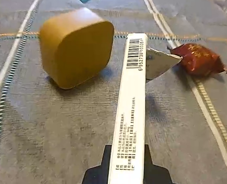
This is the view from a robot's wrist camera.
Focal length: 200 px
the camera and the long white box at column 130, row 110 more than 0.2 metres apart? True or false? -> False.
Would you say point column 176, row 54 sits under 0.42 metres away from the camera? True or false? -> True.
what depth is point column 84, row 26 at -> 15.3 centimetres, roughly.
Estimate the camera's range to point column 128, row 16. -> Roughly 30.5 centimetres from the viewpoint.
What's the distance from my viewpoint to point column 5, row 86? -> Looks like 18.1 centimetres.
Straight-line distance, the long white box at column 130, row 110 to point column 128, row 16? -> Roughly 24.6 centimetres in a straight line.
